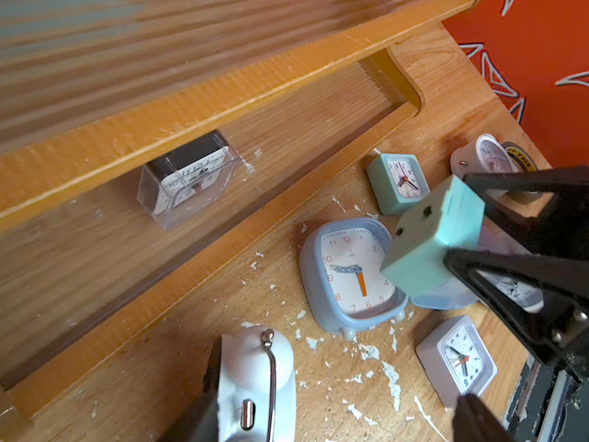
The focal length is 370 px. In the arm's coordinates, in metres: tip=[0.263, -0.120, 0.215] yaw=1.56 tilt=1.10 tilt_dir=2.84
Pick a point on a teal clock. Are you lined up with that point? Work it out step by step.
Teal clock: at (397, 177)
Spot straight below the gripper: (184, 433)
Gap right in the image ≈ 0.180 m
Gap up in the image ≈ 0.234 m
Image right, in the arm's axes = (cos(yaw), sin(yaw)) = (cos(1.56), sin(1.56)) = (0.011, 1.000)
Image up, in the arm's axes = (-sin(yaw), cos(yaw)) = (-1.000, 0.011)
Move = gap right * image right + gap up * image up = 0.180 * (0.011, 1.000) + 0.234 * (-1.000, 0.011) = (-0.232, 0.183) m
New position = tip + move = (0.263, -0.120) + (-0.232, 0.183) = (0.031, 0.063) m
Length of the move = sqrt((-0.232)^2 + 0.183^2) = 0.295 m
Lined up (within 0.02 m)? 0.295 >= 0.02, so no
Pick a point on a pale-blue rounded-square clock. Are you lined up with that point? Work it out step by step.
Pale-blue rounded-square clock: at (352, 297)
Spot straight below the gripper: (184, 433)
Gap right in the image ≈ 0.117 m
Gap up in the image ≈ 0.096 m
Image right, in the arm's axes = (cos(yaw), sin(yaw)) = (cos(1.56), sin(1.56)) = (0.011, 1.000)
Image up, in the arm's axes = (-sin(yaw), cos(yaw)) = (-1.000, 0.011)
Move = gap right * image right + gap up * image up = 0.117 * (0.011, 1.000) + 0.096 * (-1.000, 0.011) = (-0.095, 0.118) m
New position = tip + move = (0.263, -0.120) + (-0.095, 0.118) = (0.168, -0.002) m
Length of the move = sqrt((-0.095)^2 + 0.118^2) = 0.151 m
Lined up (within 0.02 m)? 0.151 >= 0.02, so no
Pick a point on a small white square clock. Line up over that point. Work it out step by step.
Small white square clock: at (452, 352)
Spot straight below the gripper: (184, 433)
Gap right in the image ≈ 0.229 m
Gap up in the image ≈ 0.063 m
Image right, in the arm's axes = (cos(yaw), sin(yaw)) = (cos(1.56), sin(1.56)) = (0.011, 1.000)
Image up, in the arm's axes = (-sin(yaw), cos(yaw)) = (-1.000, 0.011)
Move = gap right * image right + gap up * image up = 0.229 * (0.011, 1.000) + 0.063 * (-1.000, 0.011) = (-0.060, 0.230) m
New position = tip + move = (0.263, -0.120) + (-0.060, 0.230) = (0.203, 0.110) m
Length of the move = sqrt((-0.060)^2 + 0.230^2) = 0.238 m
Lined up before moving (within 0.02 m)? 0.238 >= 0.02, so no
